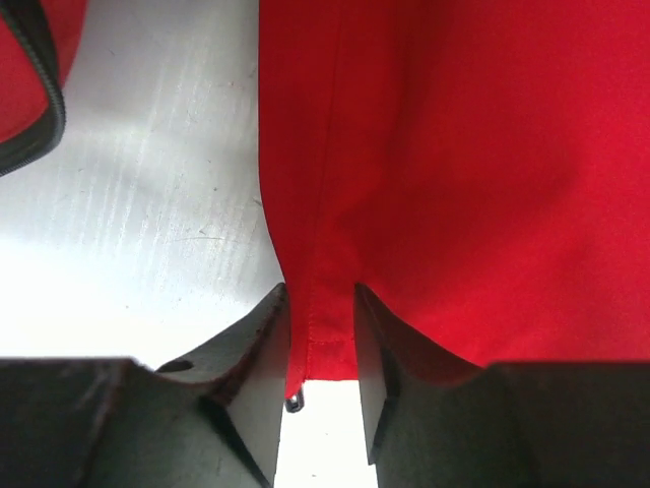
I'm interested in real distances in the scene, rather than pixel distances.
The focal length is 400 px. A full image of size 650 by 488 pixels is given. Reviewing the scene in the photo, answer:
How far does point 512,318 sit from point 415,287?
0.04 m

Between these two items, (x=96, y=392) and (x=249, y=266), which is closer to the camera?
(x=96, y=392)

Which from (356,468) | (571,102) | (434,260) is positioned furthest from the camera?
(356,468)

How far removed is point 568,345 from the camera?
6.22 inches

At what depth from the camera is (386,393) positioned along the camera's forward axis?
7.3 centimetres

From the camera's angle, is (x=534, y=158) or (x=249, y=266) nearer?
(x=534, y=158)

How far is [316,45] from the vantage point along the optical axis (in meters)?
0.12

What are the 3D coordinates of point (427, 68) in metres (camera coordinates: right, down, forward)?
(0.032, -0.057, 0.125)

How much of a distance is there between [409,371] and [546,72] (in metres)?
0.11

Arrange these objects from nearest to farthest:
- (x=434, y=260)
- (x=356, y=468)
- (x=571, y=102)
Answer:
(x=571, y=102)
(x=434, y=260)
(x=356, y=468)

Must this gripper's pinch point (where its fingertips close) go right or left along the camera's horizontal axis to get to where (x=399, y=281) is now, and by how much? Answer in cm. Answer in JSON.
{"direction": "right", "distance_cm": 3.0}

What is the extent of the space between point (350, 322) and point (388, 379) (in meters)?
0.10

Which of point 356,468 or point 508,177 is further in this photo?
point 356,468

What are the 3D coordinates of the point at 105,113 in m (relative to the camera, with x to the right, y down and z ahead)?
(-0.078, -0.047, 0.138)

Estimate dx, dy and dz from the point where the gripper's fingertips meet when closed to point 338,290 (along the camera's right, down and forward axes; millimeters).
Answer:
(6, 0, 11)

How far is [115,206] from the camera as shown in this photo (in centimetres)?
15.0

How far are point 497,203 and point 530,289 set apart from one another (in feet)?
0.12

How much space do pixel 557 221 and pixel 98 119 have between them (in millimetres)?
165

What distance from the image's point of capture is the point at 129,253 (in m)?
0.16

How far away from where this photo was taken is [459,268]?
0.486 ft

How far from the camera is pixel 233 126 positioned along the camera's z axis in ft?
0.46

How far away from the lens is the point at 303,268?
157mm

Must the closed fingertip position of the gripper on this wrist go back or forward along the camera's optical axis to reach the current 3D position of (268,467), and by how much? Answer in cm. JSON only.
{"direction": "back", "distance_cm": 6.1}

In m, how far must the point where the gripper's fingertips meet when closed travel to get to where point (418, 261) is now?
0.04

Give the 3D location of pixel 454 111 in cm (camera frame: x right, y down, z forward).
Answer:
(4.2, -4.4, 12.8)

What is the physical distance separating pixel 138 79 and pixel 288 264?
8.4 cm

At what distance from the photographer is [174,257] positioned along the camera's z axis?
0.520 feet
